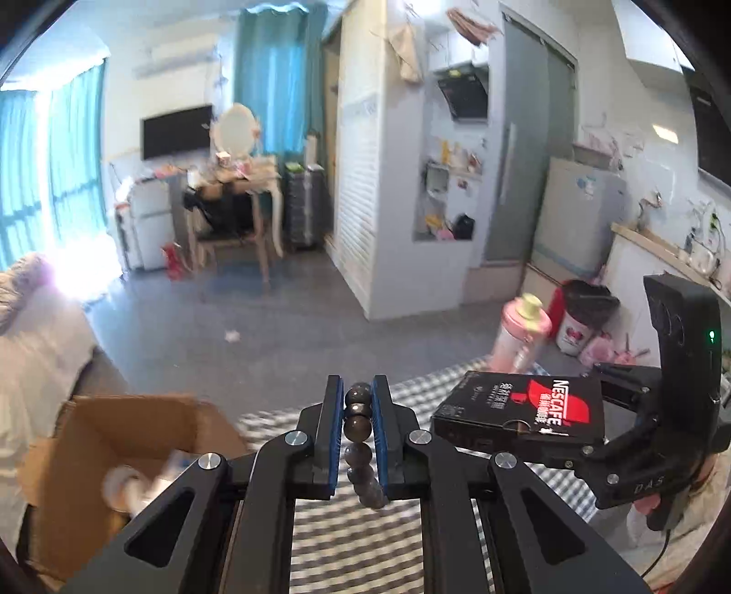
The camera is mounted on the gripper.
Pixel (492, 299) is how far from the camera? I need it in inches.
71.9 in
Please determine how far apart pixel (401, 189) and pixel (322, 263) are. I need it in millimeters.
1133 mm
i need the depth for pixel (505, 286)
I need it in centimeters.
178.8 cm
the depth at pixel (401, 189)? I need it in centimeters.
119.7 cm
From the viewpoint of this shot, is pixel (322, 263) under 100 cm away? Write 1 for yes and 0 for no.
0
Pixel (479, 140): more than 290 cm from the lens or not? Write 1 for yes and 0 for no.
0
